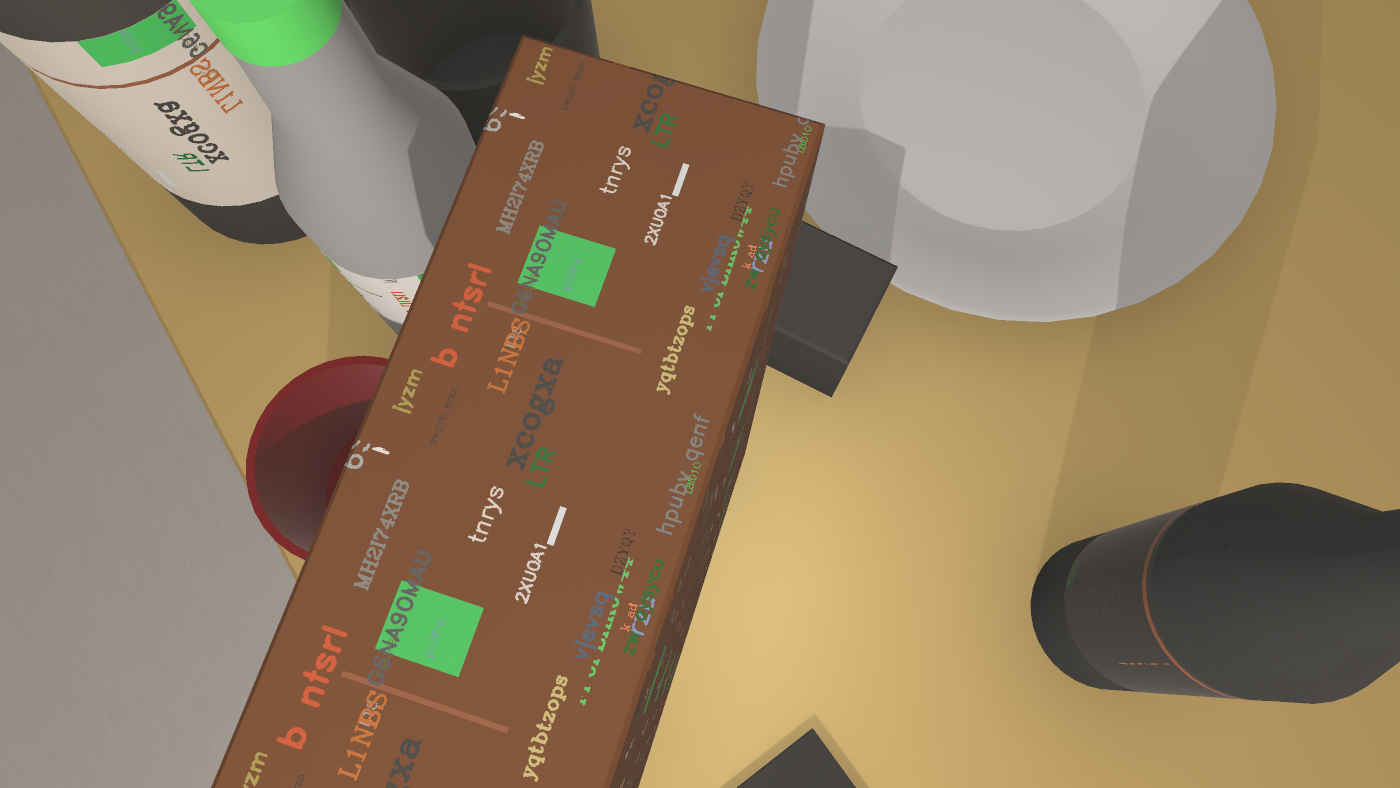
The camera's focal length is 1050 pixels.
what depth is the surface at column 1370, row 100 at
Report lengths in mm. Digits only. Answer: 480
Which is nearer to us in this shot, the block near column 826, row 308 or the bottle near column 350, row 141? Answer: bottle
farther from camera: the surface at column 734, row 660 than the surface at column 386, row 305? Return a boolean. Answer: true
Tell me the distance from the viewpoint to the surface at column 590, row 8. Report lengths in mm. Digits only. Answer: 394
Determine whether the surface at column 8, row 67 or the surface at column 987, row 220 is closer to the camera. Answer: surface at column 987, row 220
